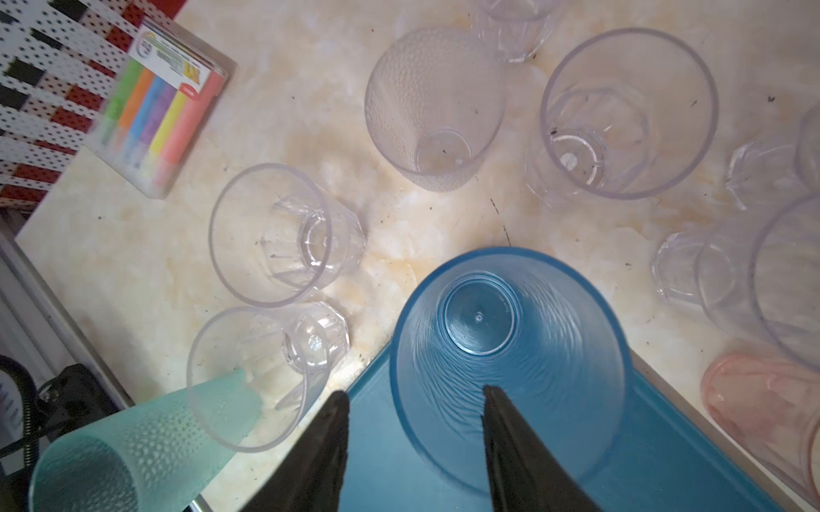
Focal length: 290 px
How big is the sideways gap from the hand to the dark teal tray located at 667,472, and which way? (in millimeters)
right: 189 mm
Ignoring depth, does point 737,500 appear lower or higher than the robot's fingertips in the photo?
lower
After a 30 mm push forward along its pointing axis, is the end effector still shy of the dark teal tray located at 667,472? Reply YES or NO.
YES
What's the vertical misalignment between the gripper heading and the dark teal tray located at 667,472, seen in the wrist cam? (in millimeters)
down: 144 mm
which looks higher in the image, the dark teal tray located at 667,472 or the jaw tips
the jaw tips
